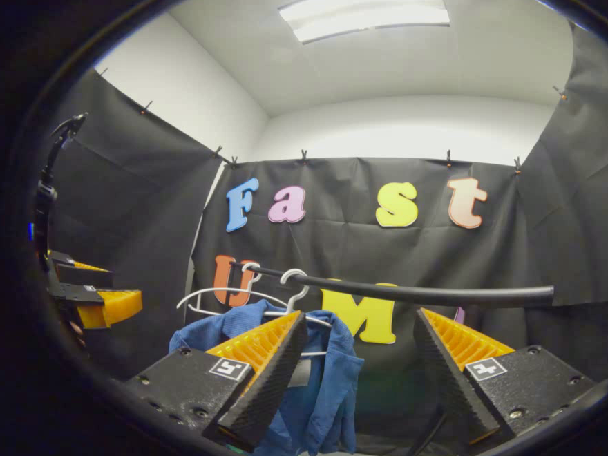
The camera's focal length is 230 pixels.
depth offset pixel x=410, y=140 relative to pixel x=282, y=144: -800 mm.
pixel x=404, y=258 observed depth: 836 mm.
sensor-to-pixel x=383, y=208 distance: 959 mm.
